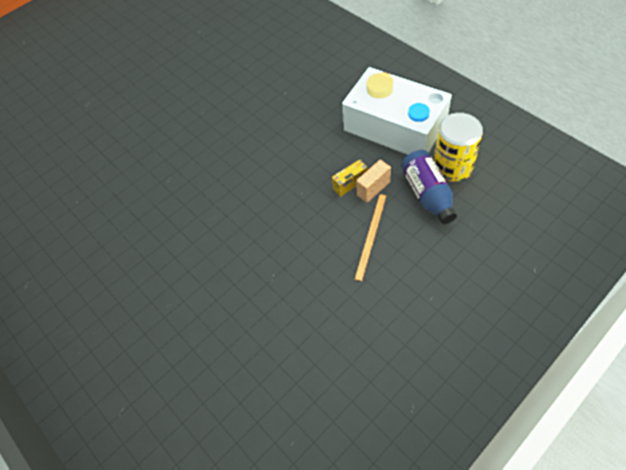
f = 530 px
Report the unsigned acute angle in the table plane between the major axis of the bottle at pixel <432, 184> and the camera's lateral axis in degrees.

71

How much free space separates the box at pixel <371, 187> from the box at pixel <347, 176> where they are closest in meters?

0.01

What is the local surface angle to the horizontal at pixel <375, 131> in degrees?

90

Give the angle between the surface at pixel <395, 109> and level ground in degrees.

0

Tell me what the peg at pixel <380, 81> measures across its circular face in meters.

0.05

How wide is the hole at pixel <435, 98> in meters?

0.03

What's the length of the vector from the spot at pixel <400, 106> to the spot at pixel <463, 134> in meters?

0.15

